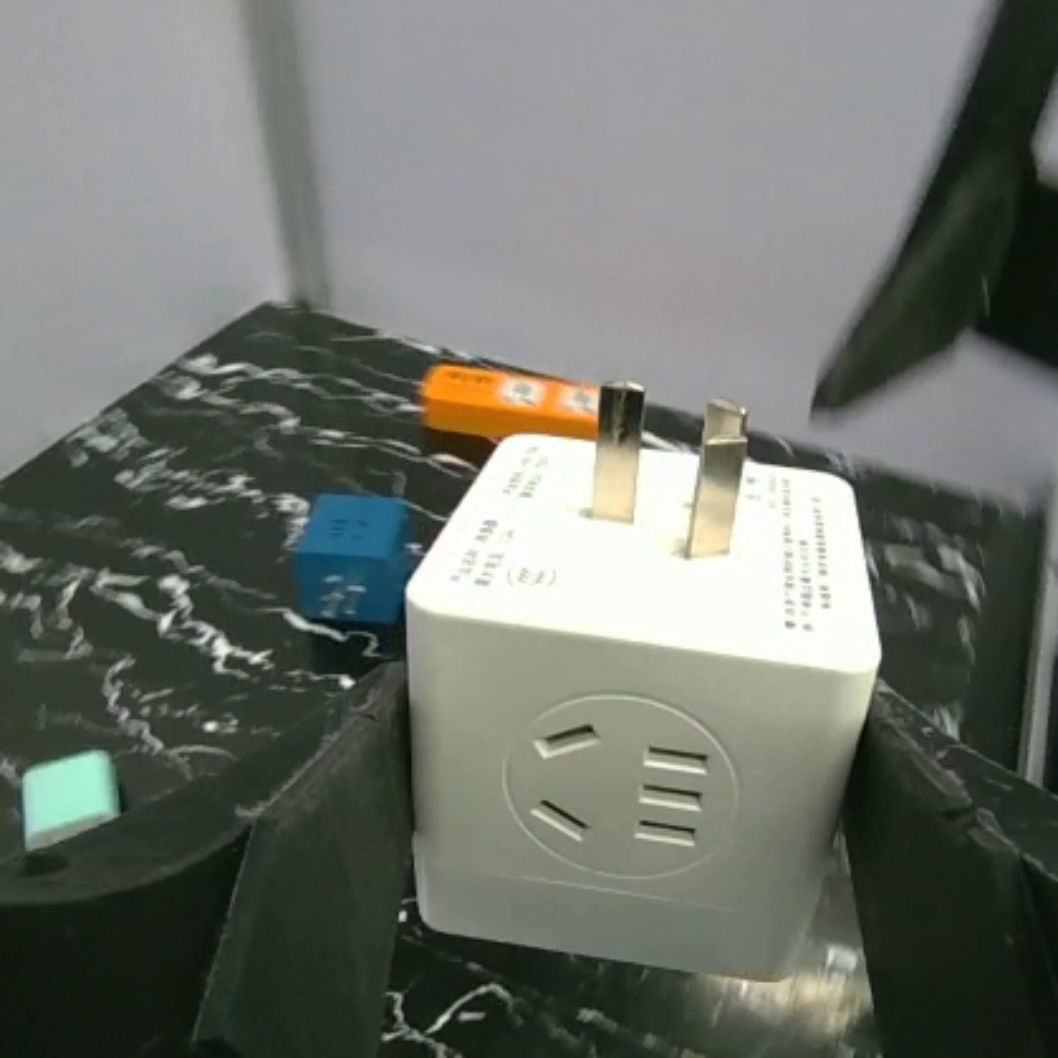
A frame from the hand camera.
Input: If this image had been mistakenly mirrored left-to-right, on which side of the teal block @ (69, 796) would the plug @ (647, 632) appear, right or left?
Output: left
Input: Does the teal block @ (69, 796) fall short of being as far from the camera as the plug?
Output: no
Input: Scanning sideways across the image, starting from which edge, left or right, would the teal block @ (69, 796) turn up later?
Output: right
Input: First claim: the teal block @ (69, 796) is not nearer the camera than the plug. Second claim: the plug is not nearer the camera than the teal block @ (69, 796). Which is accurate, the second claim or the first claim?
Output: the first claim
